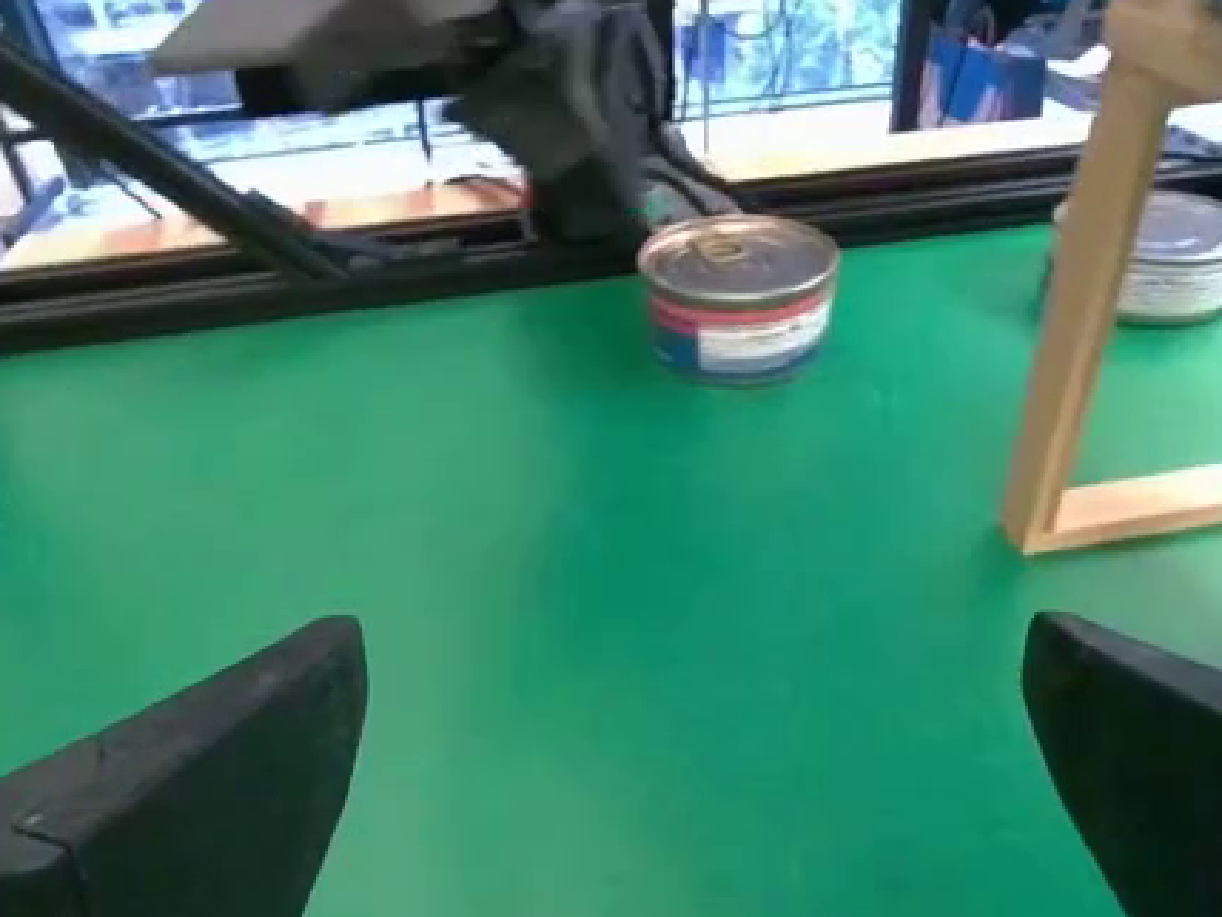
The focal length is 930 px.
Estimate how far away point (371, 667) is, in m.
0.285
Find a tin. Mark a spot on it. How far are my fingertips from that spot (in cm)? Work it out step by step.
Where the fingertips would meet: pixel (696, 652), depth ≈ 10.9 cm
Tin: pixel (736, 269), depth ≈ 39.2 cm
Ahead = object depth - fingertip depth = 39.2 - 10.9 = 28.3 cm
Right of the fingertips ≈ 4.5 cm
Down from the fingertips ≈ -11.4 cm
Straight-line distance = sqrt(ahead^2 + right^2 + down^2) = sqrt(28.3^2 + 4.5^2 + (-11.4)^2) = 30.8 cm
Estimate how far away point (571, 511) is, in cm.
34.0
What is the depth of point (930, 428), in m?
0.368
